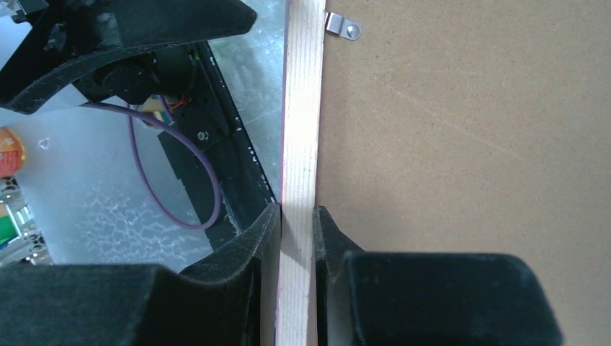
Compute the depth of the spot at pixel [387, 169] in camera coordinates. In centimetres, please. 18.6 centimetres
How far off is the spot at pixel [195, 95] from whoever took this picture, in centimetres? 37.1 centimetres
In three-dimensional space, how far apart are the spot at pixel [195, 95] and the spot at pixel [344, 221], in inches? 10.5 inches
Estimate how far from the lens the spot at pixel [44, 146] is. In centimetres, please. 51.7 centimetres
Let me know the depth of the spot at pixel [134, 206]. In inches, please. 18.0 inches
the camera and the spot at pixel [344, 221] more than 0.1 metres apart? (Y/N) Y
